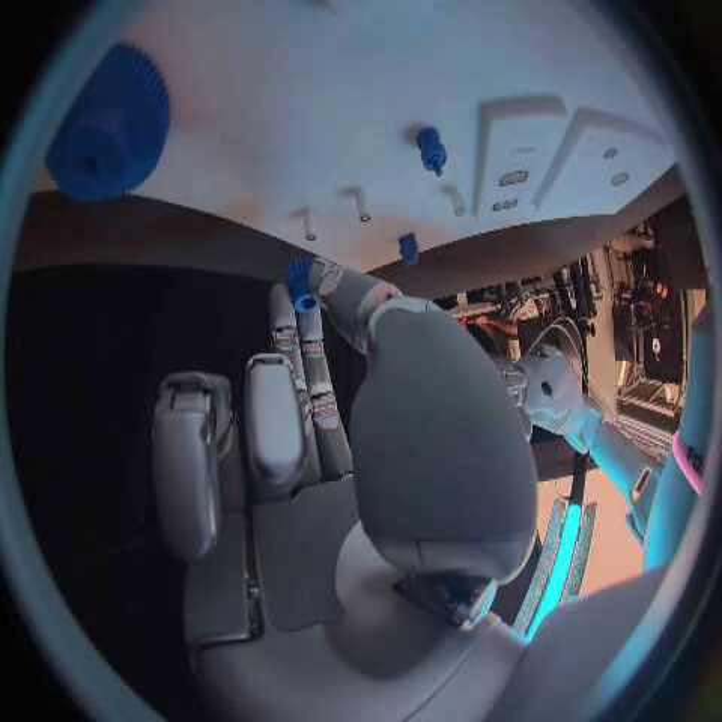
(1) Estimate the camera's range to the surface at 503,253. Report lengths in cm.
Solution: ~26.6 centimetres
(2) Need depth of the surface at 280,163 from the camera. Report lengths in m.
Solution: ~0.085 metres
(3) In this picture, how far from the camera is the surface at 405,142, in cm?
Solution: ~8.6 centimetres
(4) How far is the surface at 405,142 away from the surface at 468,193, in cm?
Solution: ~7.9 centimetres
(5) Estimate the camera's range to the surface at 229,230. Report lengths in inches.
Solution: ~5.1 inches
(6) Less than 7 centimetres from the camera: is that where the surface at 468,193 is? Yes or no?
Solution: No
